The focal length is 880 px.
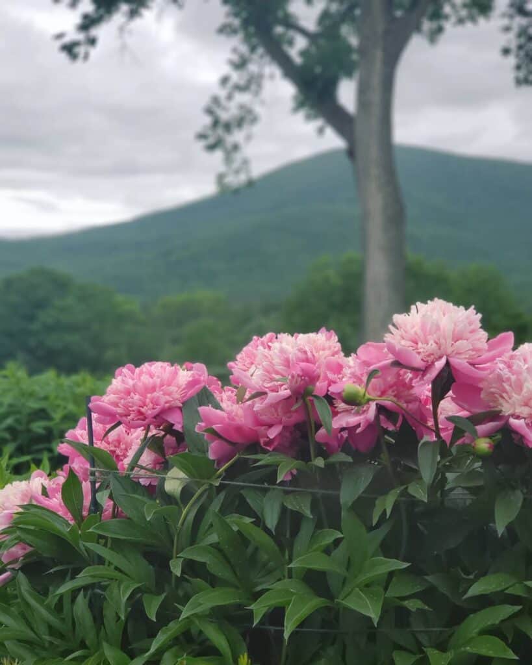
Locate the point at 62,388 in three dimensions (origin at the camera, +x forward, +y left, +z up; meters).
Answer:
(4.91, 1.13, -0.31)

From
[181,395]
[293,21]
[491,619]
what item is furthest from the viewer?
[293,21]

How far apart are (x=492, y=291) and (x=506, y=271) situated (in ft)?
124

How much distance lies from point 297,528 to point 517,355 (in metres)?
0.66

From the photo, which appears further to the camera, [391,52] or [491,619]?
[391,52]

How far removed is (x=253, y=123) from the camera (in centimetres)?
1579

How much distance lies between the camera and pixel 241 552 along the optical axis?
1991mm

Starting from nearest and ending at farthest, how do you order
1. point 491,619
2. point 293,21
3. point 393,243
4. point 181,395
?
point 491,619 < point 181,395 < point 393,243 < point 293,21

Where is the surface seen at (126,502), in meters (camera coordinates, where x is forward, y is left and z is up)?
(2.13, 0.34, -0.41)

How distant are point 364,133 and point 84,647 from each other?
37.3 feet

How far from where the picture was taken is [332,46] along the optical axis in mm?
14672

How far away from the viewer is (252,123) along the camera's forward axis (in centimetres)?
1581

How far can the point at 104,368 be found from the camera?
39.0 meters

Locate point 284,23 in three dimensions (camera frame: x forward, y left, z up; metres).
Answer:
(15.16, -0.31, 5.30)

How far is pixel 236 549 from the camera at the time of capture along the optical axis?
1983mm

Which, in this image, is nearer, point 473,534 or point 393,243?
point 473,534

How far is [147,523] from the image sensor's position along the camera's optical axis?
83.4 inches

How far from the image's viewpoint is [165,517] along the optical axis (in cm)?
212

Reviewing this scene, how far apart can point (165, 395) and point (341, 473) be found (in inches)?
18.8

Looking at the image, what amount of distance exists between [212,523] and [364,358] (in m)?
0.53

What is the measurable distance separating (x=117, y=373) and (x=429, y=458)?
0.94 metres

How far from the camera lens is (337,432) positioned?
2072 mm

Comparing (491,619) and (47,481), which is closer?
(491,619)
